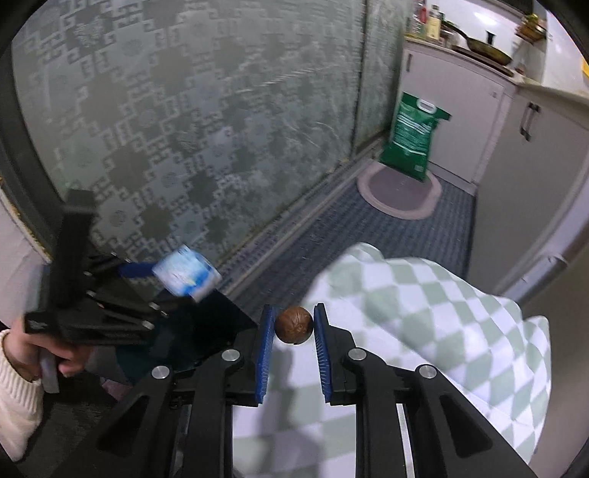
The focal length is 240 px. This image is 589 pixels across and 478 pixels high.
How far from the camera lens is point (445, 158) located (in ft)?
3.365

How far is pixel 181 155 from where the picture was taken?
34.4 cm

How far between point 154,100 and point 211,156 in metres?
0.161

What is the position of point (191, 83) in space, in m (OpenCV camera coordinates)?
(-0.160, -0.247, 0.282)

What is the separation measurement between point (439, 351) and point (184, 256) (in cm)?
27.5

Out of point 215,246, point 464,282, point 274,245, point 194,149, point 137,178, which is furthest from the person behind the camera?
point 274,245

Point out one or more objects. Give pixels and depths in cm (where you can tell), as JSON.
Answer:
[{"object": "round brown nut", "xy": [294, 324], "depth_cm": 11.1}, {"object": "green-and-white checked tablecloth", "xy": [427, 316], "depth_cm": 15.7}, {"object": "bin", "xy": [214, 320], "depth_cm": 49.4}, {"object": "tissue pack", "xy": [187, 276], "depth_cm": 23.0}, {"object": "white sleeve", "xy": [12, 381]}]

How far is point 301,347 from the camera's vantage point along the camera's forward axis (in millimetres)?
148

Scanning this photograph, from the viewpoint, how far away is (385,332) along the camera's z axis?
0.157 meters

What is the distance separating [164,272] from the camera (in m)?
0.234

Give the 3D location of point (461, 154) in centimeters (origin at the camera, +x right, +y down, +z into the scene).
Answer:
(87.6, -45.8, 94.6)

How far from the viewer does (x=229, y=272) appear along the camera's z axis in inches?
23.88

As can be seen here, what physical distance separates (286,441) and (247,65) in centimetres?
51.4

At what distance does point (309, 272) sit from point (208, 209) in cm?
38.2

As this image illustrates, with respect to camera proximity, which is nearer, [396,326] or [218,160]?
[396,326]

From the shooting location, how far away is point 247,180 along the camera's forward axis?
0.510 meters

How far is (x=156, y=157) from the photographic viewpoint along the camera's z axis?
12.05 inches

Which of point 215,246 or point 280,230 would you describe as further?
point 280,230
